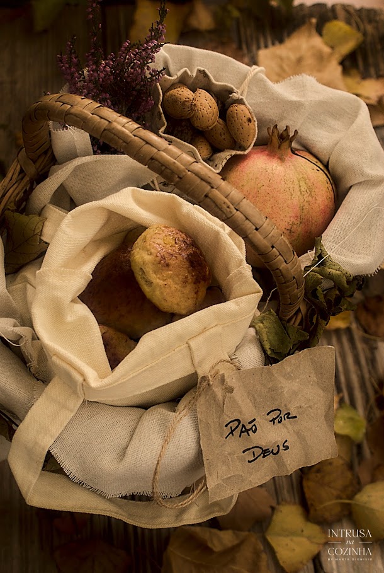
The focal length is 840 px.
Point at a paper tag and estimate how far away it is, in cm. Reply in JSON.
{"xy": [267, 420], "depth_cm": 60.2}
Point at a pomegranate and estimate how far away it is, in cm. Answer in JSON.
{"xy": [284, 188], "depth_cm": 70.5}
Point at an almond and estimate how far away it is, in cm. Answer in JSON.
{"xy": [241, 124], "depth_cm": 70.7}
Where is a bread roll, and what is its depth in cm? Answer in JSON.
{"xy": [170, 269], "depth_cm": 59.4}
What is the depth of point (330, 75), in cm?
90.8
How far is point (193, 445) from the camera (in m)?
0.590
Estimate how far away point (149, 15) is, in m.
0.921
